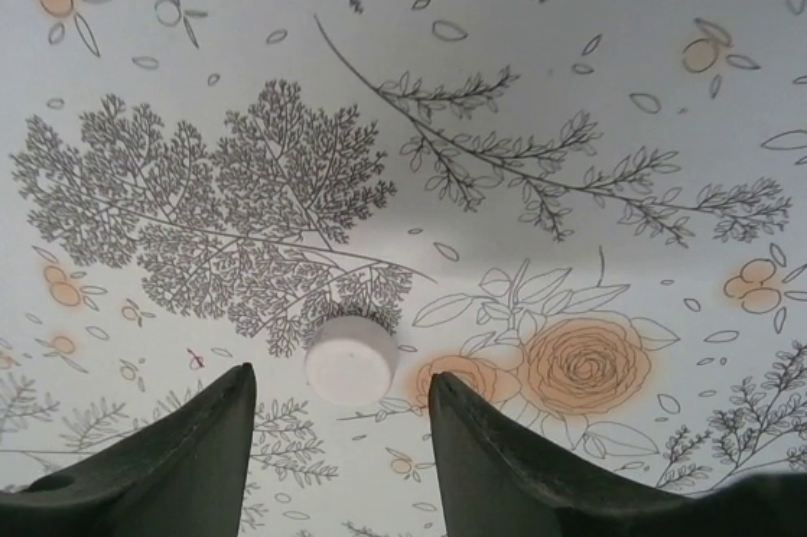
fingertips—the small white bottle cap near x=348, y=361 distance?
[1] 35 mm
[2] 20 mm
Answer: 1
